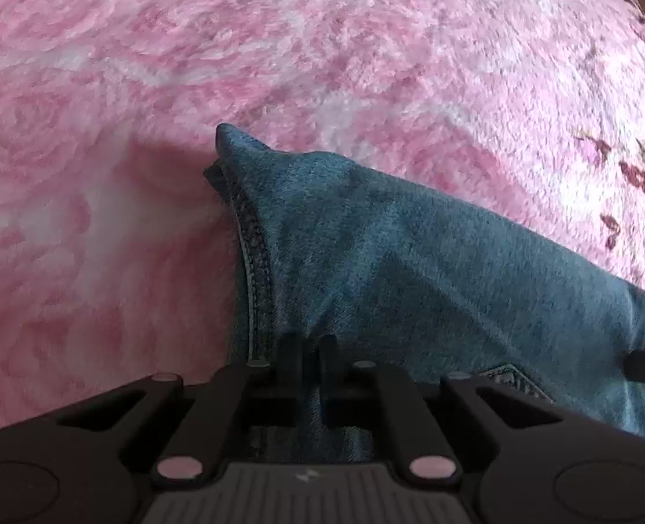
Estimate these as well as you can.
Can you tell how far the blue jeans located at <407, 247> is from the camera in centimetres? Digits only.
17.2
Can you tell how far the pink rose-patterned blanket located at <199, 44> is from the camera in centimetres? Digits only.
24.6
Can you tell how far pixel <544, 36> is from the camera in centimetres? Digits only.
33.7
Can you tell how far pixel <582, 4> is from the camera in centimetres? Digits only.
40.9
Can you tell how far pixel <398, 56> is from the camera in centimetres? Digits only.
27.1
Can you tell how far pixel <81, 275> is from the camera in centimetres? Digits only.
17.4
How far is pixel <139, 188> from where the picture was taken in centimetres? Digits only.
19.8
